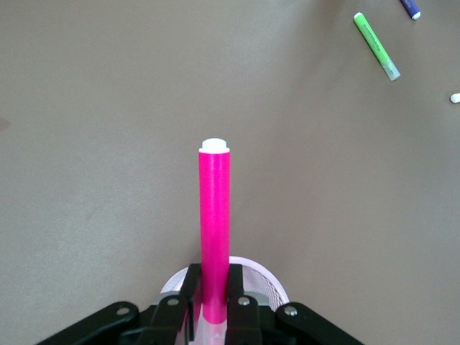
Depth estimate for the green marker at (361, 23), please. 466 mm.
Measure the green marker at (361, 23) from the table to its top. 16 mm.
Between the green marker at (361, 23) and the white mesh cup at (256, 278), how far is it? 471 mm.
